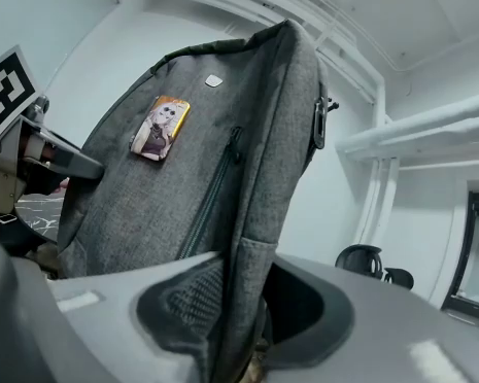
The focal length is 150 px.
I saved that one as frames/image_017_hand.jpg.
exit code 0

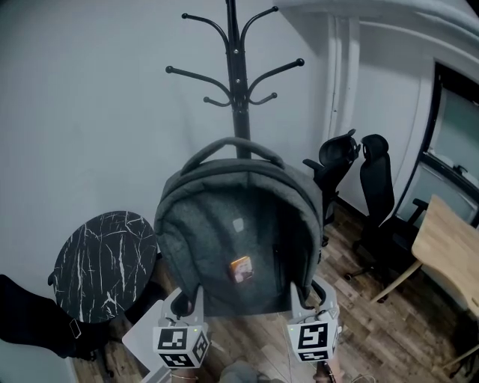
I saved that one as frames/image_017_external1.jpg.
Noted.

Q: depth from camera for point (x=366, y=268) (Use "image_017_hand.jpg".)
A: about 62.8 centimeters
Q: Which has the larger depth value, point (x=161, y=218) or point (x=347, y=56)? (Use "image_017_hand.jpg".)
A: point (x=347, y=56)
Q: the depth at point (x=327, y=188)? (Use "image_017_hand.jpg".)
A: about 146.3 centimeters
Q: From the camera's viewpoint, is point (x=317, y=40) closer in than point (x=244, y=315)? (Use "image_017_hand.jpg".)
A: no
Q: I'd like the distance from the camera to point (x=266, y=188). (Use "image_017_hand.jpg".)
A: about 8.8 centimeters
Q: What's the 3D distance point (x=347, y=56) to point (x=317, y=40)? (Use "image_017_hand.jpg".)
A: about 43.4 centimeters
